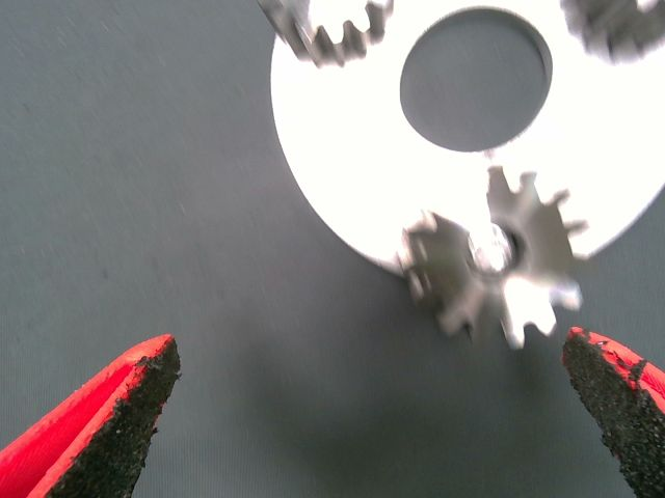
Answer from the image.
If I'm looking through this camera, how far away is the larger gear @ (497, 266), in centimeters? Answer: 11.6 centimeters
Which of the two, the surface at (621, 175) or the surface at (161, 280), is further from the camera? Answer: the surface at (161, 280)
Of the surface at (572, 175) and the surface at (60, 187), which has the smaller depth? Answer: the surface at (572, 175)
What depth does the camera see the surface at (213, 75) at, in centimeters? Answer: 15.0 centimeters
